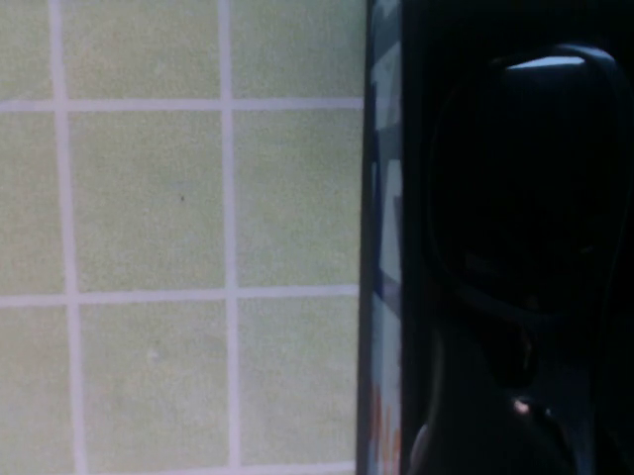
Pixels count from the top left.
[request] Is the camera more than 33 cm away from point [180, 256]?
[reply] No
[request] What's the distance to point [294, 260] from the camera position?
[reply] 15.3 cm
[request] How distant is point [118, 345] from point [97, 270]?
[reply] 2.0 cm
